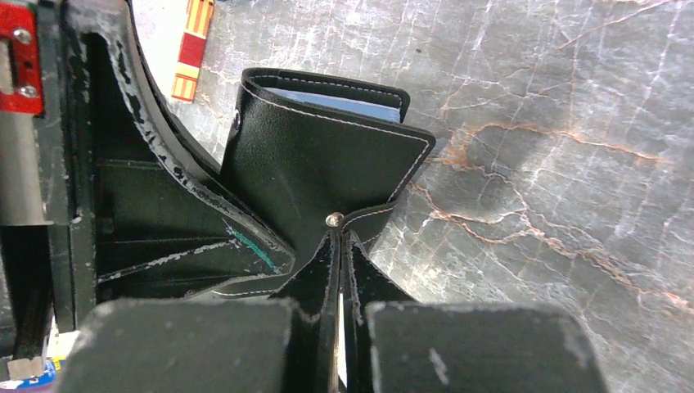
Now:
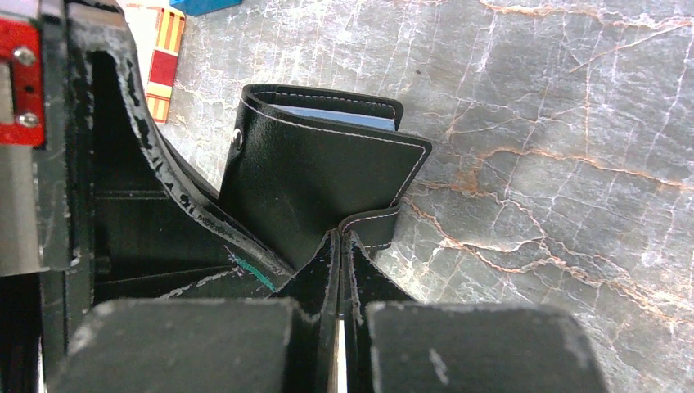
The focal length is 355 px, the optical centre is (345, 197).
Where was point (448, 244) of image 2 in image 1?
[437, 215]
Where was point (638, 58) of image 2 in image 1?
[624, 34]
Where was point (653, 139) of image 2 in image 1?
[633, 113]
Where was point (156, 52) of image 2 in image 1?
[186, 35]
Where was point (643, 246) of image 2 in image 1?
[618, 219]
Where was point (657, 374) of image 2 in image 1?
[623, 342]
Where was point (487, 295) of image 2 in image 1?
[470, 264]
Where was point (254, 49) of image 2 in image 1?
[273, 31]
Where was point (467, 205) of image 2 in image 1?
[457, 178]
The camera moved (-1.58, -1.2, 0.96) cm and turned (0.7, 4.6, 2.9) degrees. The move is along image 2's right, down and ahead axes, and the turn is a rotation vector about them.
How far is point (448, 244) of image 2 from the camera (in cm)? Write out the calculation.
Match in image 1: (437, 215)
Lens distortion: small
Corrected for the turn = (437, 215) rotated by (-0.7, -4.6, -2.9) degrees = (408, 215)
Shift in x = 408 - 448 = -40 px
Pixels from centre = 408 - 345 = 63 px
Depth = (focal length * move right - pixels from centre * move ahead) / shift = (355 * (-1.58) - 63 * 0.96) / (-40) = (-560.9 - 60.48) / (-40) = -621.38 / (-40) = 15.5 cm
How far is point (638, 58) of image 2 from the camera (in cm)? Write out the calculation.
Match in image 1: (624, 34)
Lens distortion: small
Corrected for the turn = (624, 34) rotated by (-0.7, -4.6, -2.9) degrees = (571, 36)
Shift in x = 571 - 638 = -67 px
Pixels from centre = 571 - 345 = 226 px
Depth = (focal length * move right - pixels from centre * move ahead) / shift = (355 * (-1.58) - 226 * 0.96) / (-67) = (-560.9 - 216.96) / (-67) = -777.86 / (-67) = 11.6 cm
